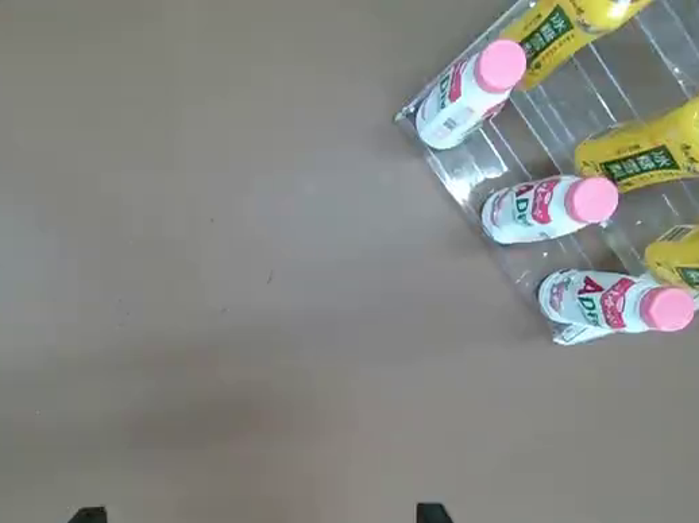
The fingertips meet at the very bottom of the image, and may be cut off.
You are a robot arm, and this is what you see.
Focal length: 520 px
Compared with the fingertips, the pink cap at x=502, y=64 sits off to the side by 179 mm right.
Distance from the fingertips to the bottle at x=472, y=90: 430 mm.
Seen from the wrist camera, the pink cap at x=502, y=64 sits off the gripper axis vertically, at 239 mm up.
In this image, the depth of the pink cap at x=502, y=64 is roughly 430 mm.
